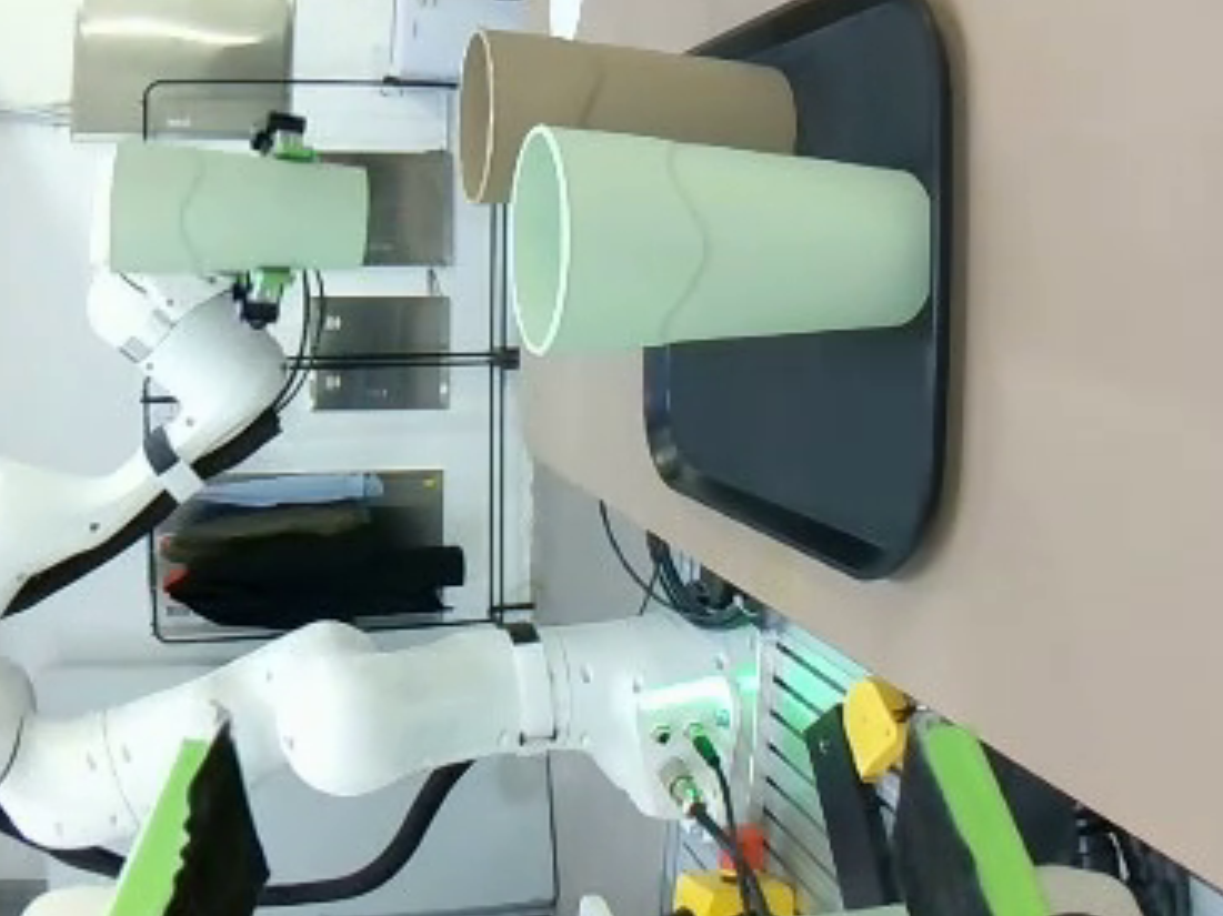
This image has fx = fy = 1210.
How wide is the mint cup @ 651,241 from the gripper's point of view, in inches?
2.8 inches

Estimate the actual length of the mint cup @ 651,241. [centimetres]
17.1 centimetres

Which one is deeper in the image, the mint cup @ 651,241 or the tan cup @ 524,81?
the tan cup

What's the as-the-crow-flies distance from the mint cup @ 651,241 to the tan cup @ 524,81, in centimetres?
15.4 centimetres

